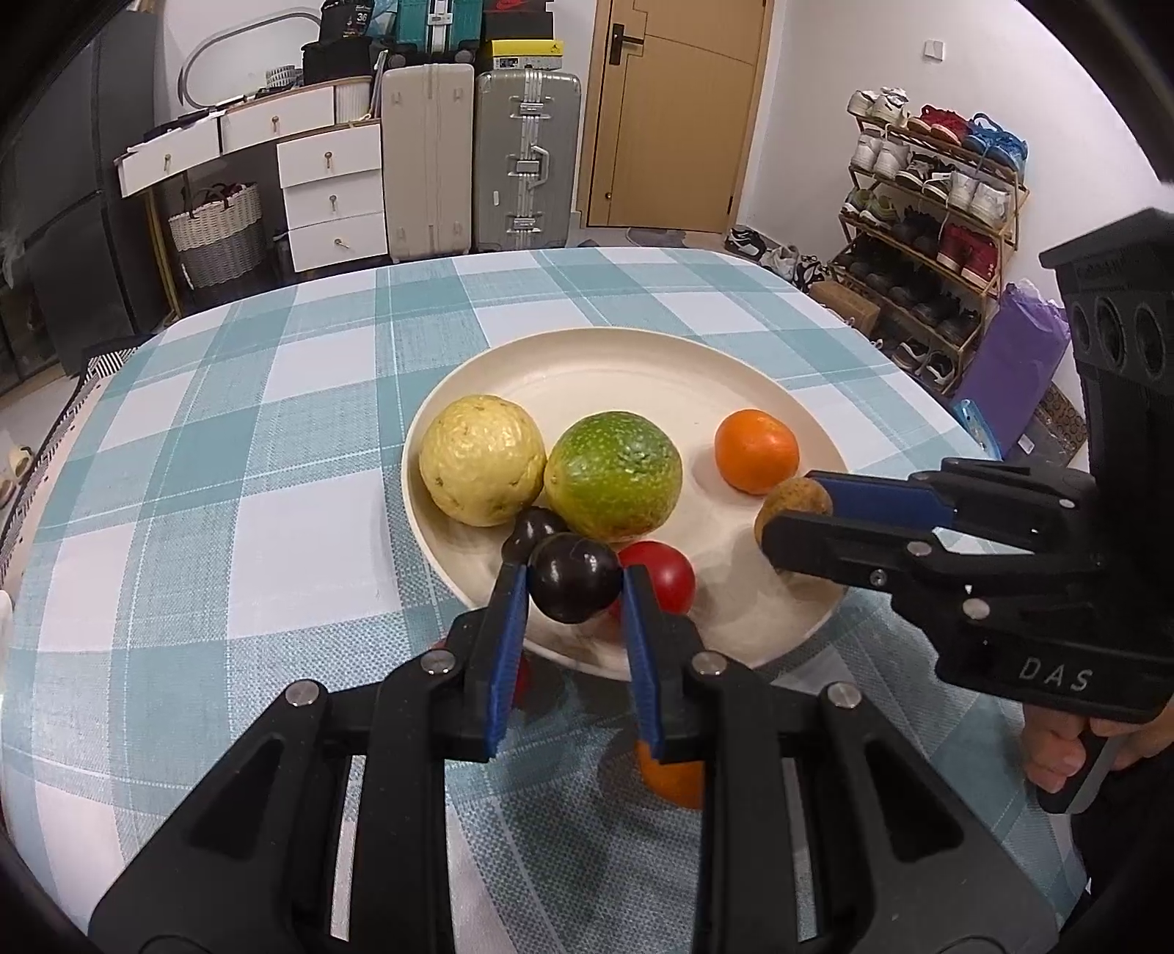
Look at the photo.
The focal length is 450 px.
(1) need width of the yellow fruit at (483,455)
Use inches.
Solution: 1.8
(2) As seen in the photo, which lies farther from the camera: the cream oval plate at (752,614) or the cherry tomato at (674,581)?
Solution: cream oval plate
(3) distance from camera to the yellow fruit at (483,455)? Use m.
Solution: 0.145
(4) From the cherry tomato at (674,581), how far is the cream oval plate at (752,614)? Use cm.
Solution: 4.7
